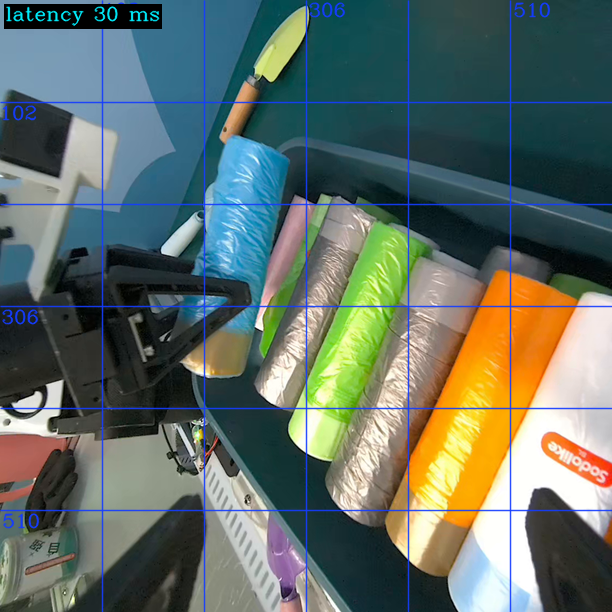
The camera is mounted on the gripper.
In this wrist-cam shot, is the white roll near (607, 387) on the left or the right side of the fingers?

right

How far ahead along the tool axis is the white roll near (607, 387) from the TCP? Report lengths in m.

0.059 meters

